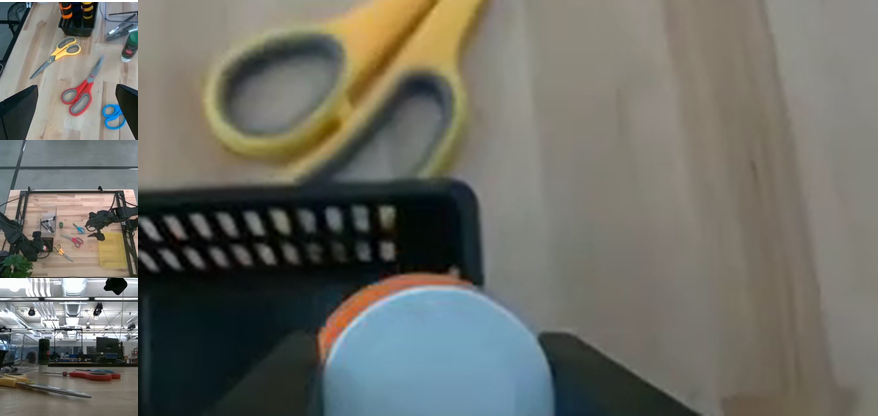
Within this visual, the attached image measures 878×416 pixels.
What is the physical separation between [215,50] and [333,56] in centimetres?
3.8

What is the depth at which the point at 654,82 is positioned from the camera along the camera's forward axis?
278 millimetres

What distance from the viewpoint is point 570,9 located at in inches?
10.99

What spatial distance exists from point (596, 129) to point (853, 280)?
0.087 metres

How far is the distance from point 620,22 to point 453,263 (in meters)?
0.110

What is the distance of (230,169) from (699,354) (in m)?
0.150

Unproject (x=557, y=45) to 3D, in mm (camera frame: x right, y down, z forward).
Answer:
(14, -51, 276)

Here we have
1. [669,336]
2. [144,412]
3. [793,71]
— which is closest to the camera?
[144,412]

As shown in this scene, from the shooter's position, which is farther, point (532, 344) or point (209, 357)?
point (209, 357)

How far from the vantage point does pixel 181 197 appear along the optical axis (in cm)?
19.6

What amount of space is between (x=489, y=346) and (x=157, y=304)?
0.171 metres

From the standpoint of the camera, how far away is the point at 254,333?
0.788 ft

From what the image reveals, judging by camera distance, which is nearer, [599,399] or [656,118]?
[599,399]

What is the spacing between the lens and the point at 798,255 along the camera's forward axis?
0.272 m

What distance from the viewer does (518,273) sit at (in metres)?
0.258

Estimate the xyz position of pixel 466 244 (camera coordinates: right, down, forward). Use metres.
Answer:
(-0.011, 0.009, 0.203)

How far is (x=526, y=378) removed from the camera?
0.099 m

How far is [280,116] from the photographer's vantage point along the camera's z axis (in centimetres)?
25.8

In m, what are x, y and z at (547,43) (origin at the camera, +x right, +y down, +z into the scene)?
(0.011, -0.052, 0.276)

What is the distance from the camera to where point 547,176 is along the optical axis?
266 millimetres

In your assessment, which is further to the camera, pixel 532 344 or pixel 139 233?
pixel 139 233

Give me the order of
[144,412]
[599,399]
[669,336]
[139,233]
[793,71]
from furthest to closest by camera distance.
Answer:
[793,71], [669,336], [144,412], [139,233], [599,399]

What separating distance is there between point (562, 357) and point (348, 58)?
17.7cm
